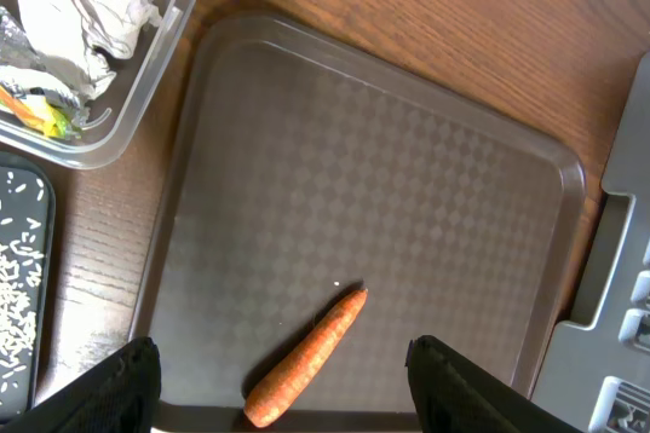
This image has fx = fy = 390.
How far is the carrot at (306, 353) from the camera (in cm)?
28.9
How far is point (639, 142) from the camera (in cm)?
41.0
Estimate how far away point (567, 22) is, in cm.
38.3
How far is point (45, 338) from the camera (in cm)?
25.3
